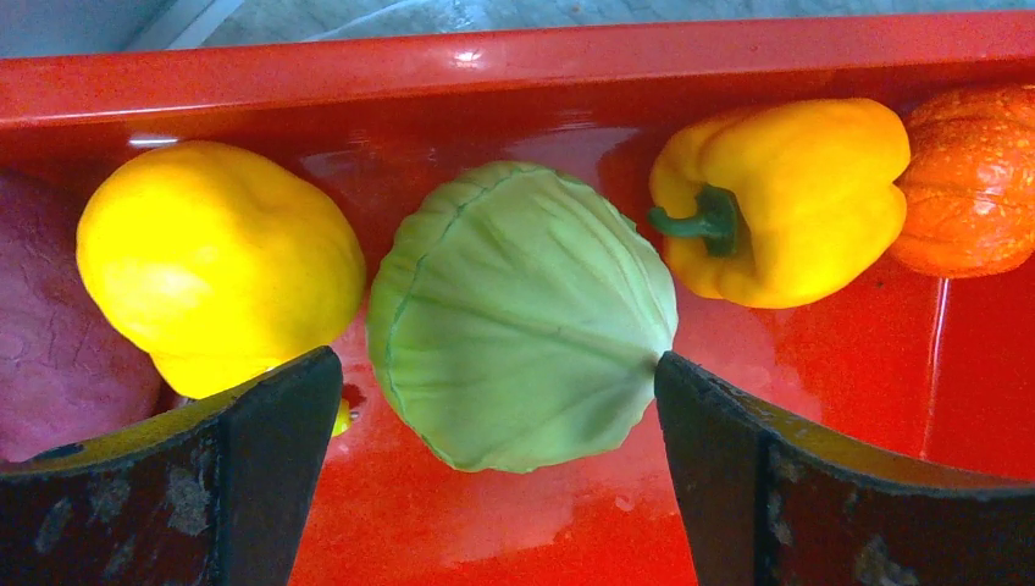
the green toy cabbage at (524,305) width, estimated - 88 mm
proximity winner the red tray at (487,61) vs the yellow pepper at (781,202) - The red tray
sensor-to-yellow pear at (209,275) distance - 131 mm
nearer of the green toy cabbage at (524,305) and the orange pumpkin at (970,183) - The green toy cabbage
